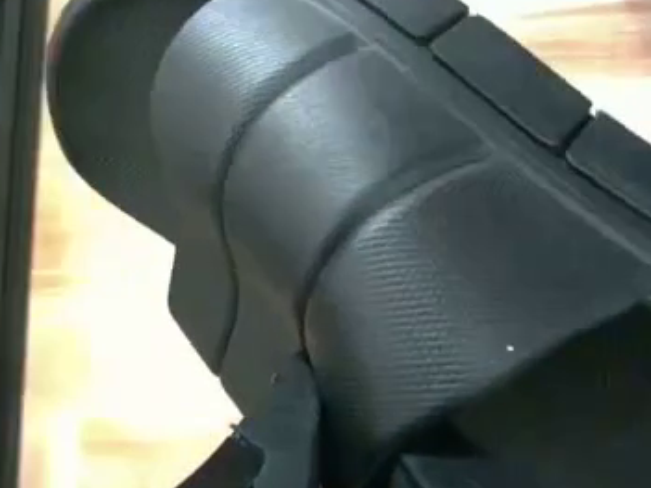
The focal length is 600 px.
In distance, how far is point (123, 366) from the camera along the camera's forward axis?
8.62 inches

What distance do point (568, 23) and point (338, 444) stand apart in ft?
0.547

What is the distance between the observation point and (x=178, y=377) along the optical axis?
0.212 m

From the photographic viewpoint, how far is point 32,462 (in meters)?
0.226

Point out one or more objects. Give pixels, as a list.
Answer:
- black slide (420, 260)

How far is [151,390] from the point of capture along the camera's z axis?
215 mm

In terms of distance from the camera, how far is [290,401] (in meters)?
0.085

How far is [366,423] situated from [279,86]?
5.6cm

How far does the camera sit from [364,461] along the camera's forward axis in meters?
0.079

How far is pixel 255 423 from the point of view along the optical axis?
0.253 feet

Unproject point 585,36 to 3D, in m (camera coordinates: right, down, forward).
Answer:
(0.080, -0.064, 0.197)

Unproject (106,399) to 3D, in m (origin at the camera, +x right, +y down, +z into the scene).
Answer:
(-0.084, 0.059, 0.220)

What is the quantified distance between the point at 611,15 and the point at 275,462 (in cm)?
18.5

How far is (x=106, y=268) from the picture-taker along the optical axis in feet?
0.740
